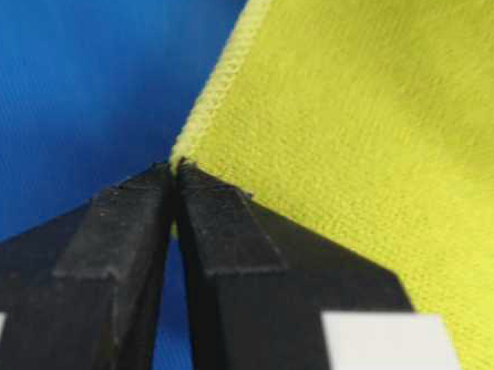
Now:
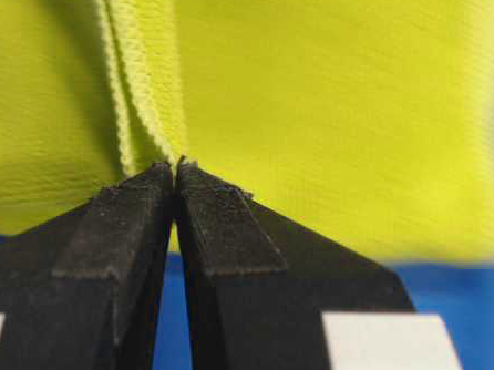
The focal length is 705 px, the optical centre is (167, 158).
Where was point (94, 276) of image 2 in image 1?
on the gripper
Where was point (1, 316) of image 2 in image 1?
on the gripper
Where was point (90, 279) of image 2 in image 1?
on the gripper
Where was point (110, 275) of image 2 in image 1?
on the gripper
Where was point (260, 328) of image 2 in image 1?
on the gripper
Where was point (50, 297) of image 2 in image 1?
on the gripper
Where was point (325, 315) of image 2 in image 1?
on the gripper
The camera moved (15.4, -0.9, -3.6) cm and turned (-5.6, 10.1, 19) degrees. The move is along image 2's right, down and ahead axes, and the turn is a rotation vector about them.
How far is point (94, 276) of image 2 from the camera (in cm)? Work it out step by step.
In image 1: it moves with the camera, so can't triangulate
Estimated depth ≈ 9.3 cm
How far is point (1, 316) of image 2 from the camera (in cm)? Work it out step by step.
In image 1: it moves with the camera, so can't triangulate
Estimated depth ≈ 8.2 cm
